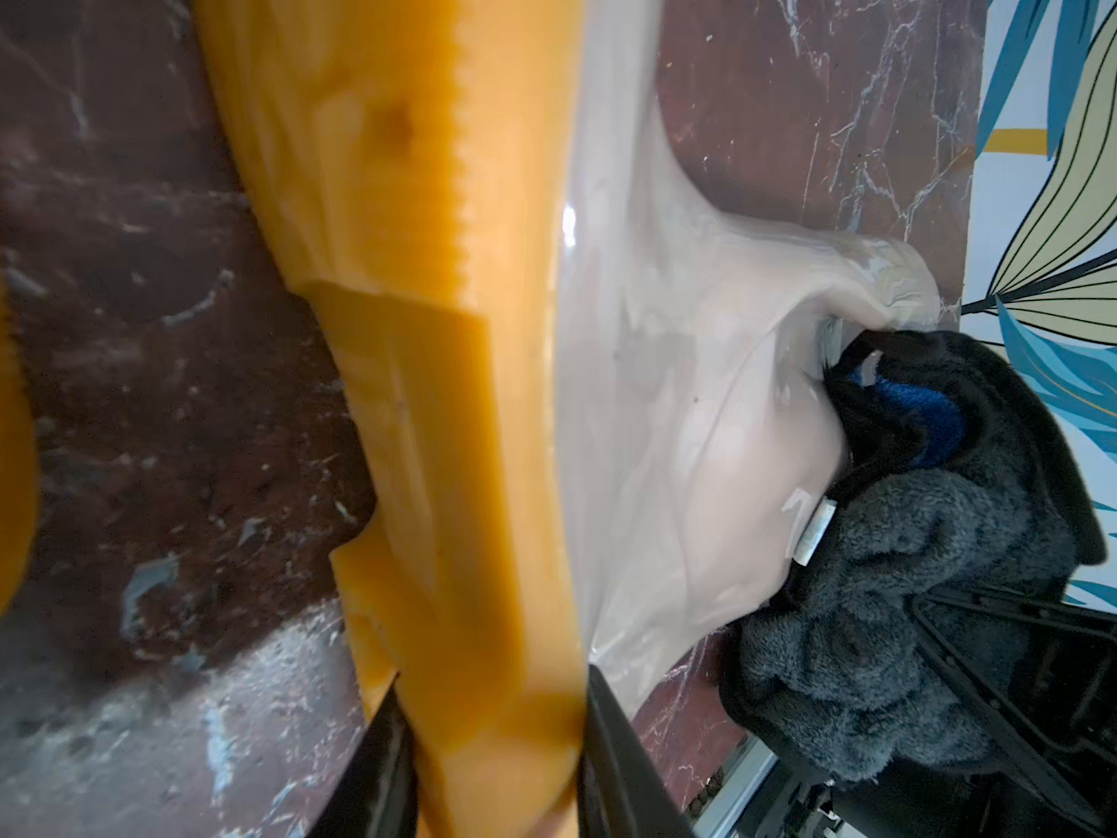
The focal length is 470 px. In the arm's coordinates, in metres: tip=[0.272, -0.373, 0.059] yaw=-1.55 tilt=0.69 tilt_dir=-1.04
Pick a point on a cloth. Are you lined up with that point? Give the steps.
Cloth: at (961, 498)
Where the gripper would land, going straight down: (496, 682)
Gap right in the picture ~ 0.182 m
Gap up in the picture ~ 0.009 m
Picture right, in the arm's axes = (cos(yaw), sin(yaw)) = (cos(-1.55), sin(-1.55)) = (0.021, -1.000)
Picture up, in the arm's axes = (-sin(yaw), cos(yaw)) = (1.000, 0.021)
Move = gap right * picture right + gap up * picture up = 0.182 * (0.021, -1.000) + 0.009 * (1.000, 0.021) = (0.013, -0.182) m
Goal = tip + move = (0.272, -0.373) + (0.013, -0.182) = (0.285, -0.555) m
Distance to move = sqrt(0.013**2 + (-0.182)**2) = 0.182 m
Lined up (within 0.02 m)? 0.182 >= 0.02, so no
